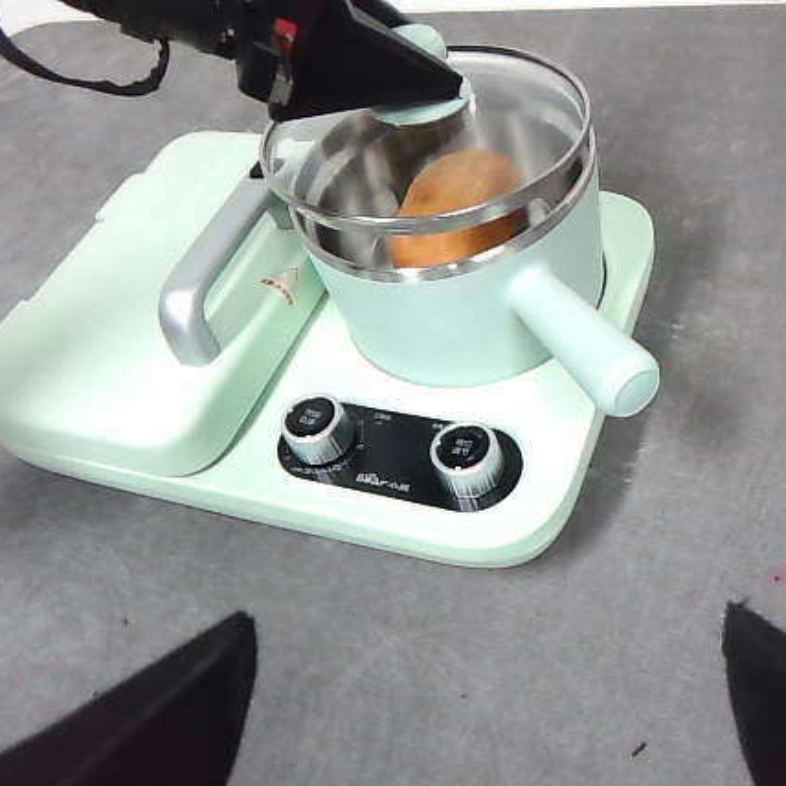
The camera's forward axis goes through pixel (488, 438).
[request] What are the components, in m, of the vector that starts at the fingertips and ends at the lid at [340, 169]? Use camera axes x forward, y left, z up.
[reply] (0.293, 0.075, 0.164)
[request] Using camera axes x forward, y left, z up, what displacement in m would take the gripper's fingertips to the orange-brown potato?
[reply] (0.284, 0.010, 0.159)
